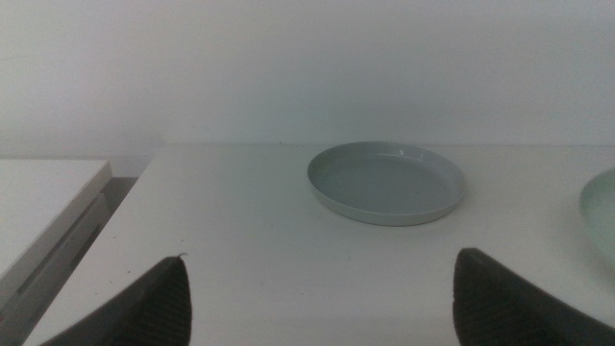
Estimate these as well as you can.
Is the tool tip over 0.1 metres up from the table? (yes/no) yes
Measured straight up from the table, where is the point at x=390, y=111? 0.051 metres
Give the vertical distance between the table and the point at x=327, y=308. 0.000 metres
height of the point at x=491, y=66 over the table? 0.116 metres
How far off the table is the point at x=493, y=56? 0.128 metres
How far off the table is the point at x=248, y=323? 0.000 metres
